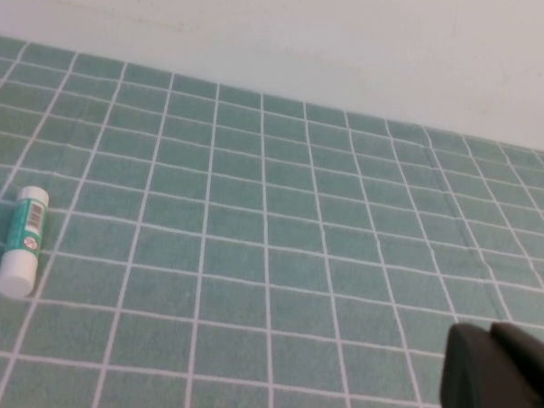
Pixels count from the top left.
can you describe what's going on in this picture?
a green surface with a pale grid of lines fills most of the view, with a plain light area behind it. a small white and teal tube lies near the left edge. something dark and blurry pokes in at the bottom right corner.
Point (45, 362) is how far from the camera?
about 12 inches
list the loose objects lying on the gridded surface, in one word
tube
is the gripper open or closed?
i can't tell, since only a dark blurry part shows in the corner.
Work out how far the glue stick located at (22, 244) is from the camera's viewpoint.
about 13 inches
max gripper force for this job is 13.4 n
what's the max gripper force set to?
13.4 n
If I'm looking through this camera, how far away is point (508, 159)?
about 26 inches
